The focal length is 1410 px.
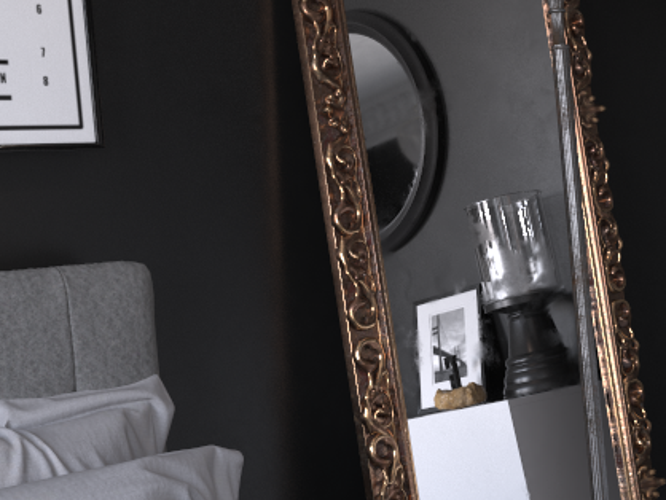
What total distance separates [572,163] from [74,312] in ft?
3.21

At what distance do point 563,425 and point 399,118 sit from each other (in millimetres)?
872

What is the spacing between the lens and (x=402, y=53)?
10.8 ft

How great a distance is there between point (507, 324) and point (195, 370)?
0.85 m

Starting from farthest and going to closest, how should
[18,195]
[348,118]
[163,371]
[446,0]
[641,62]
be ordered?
[641,62] > [446,0] > [348,118] > [163,371] > [18,195]

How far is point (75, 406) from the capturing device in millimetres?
2460

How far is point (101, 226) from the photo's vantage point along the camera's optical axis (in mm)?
2780

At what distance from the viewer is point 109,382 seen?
8.44 ft

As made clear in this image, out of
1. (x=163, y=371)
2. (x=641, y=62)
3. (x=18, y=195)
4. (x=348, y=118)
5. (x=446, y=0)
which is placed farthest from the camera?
(x=641, y=62)

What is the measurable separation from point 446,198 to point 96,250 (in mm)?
918

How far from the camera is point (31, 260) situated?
267 centimetres

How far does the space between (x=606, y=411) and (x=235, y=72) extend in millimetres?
1325

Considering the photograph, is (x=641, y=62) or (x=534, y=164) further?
(x=641, y=62)

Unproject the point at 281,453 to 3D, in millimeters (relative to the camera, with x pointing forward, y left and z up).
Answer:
(3052, 112, -440)

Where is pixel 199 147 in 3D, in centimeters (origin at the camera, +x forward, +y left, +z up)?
(296, 28, 21)

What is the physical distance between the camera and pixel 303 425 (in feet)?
10.2

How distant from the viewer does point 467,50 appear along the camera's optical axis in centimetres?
344

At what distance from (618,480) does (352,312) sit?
984 mm

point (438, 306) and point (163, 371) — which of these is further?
point (438, 306)

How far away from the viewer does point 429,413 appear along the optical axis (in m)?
3.17

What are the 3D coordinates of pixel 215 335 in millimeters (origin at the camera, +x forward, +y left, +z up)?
(2953, 245, -179)

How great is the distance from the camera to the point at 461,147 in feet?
11.1

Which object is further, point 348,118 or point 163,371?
point 348,118
